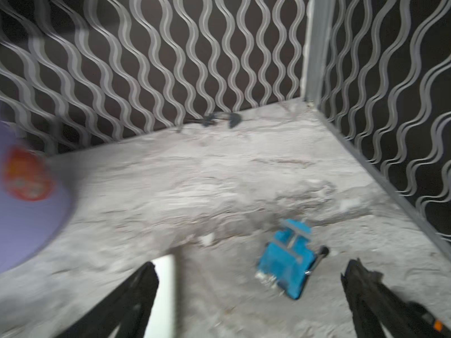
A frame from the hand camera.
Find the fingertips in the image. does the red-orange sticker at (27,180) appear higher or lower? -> In the image, the red-orange sticker at (27,180) appears higher than the fingertips.
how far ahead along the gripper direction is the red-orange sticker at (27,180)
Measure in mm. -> Close to 169 millimeters.
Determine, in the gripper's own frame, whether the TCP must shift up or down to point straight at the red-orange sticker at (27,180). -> It's down.
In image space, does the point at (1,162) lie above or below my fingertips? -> In the shot, the point at (1,162) is above the fingertips.
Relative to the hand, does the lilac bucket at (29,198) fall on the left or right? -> Hmm, left.
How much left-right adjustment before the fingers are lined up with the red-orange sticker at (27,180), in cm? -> About 32.5 centimeters left.
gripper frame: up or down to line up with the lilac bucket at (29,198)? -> Move the gripper down.
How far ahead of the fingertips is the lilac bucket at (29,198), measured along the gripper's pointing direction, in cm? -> 15.9 centimeters.
